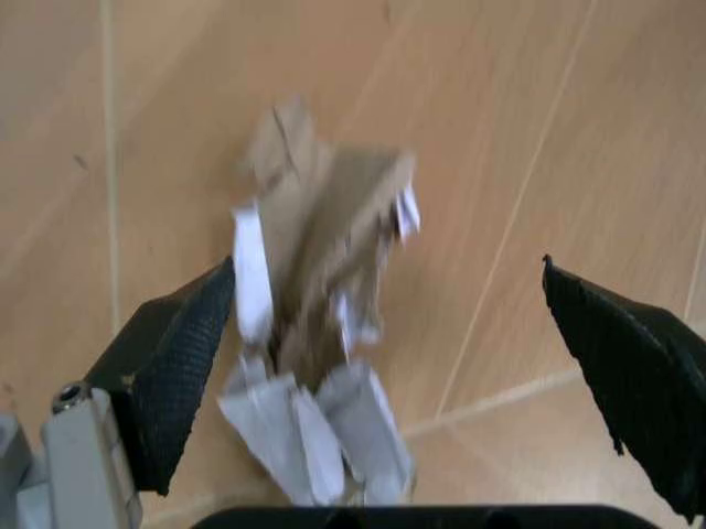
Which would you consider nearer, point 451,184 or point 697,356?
point 697,356

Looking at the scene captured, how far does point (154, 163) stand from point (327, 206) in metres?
0.143

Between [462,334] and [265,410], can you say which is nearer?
[265,410]

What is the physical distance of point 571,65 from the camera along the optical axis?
35.6 centimetres

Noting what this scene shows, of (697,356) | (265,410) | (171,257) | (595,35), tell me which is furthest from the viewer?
(595,35)

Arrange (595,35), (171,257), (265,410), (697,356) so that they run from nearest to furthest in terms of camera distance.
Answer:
(697,356) < (265,410) < (171,257) < (595,35)

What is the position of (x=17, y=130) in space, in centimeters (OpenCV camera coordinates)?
(-26.8, -8.3, 28.5)

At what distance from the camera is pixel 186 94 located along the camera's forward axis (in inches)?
12.05

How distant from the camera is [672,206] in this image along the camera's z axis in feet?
1.075

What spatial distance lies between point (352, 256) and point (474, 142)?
14.5 centimetres

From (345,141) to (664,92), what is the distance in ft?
1.096

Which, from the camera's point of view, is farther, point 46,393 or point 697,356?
point 46,393

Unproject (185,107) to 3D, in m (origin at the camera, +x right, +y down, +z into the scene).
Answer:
(-0.140, -0.103, 0.303)

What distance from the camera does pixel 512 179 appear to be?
318mm

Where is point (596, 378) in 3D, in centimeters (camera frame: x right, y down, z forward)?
(6.6, 2.2, 9.4)

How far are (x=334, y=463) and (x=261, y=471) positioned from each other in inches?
2.51

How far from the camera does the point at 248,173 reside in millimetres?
294

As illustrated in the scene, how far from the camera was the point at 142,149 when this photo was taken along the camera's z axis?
291 mm

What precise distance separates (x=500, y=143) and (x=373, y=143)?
0.389 feet

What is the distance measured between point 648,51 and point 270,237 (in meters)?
0.418

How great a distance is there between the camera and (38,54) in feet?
0.992

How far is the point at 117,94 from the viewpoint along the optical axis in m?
0.300

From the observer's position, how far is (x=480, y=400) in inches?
10.63
